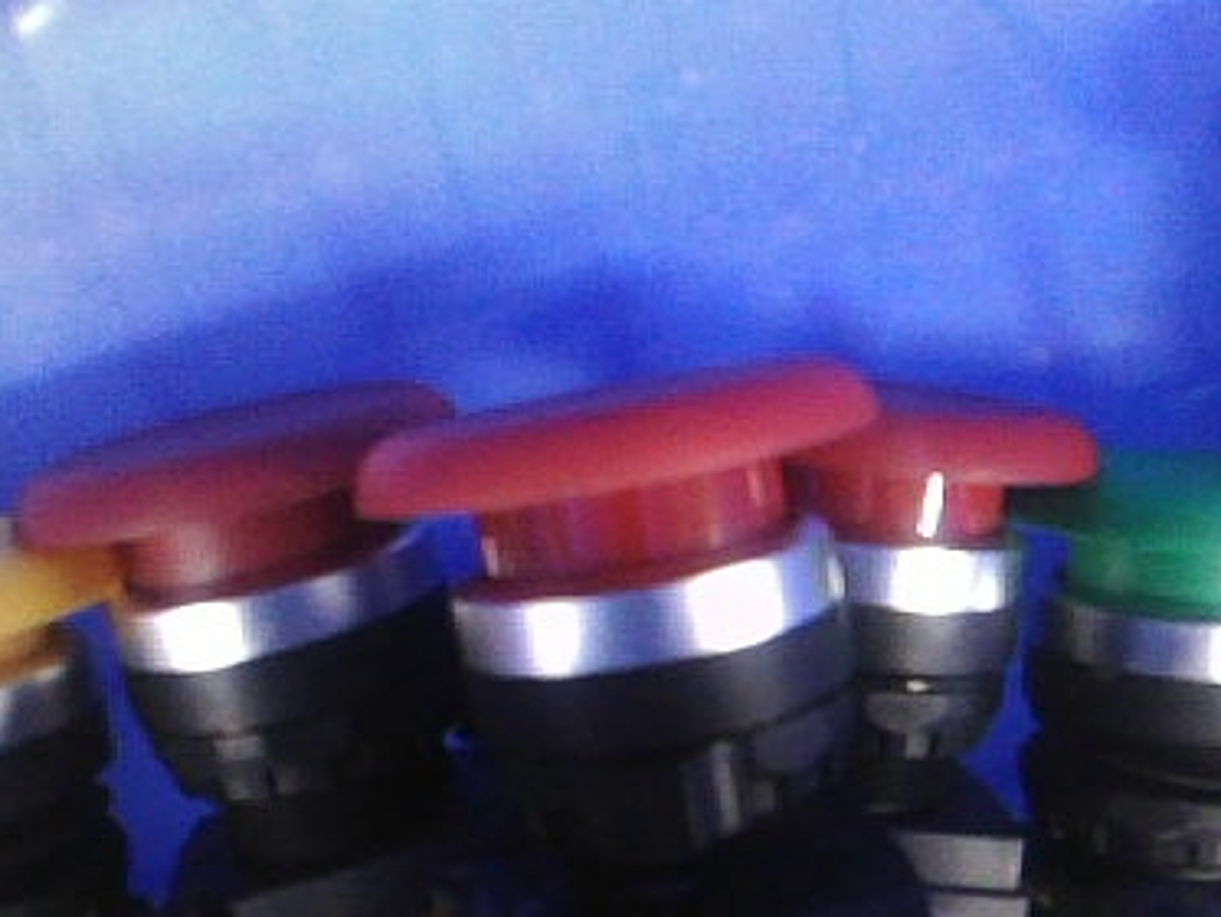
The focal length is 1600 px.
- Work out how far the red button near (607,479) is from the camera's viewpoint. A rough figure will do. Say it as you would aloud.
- Four inches
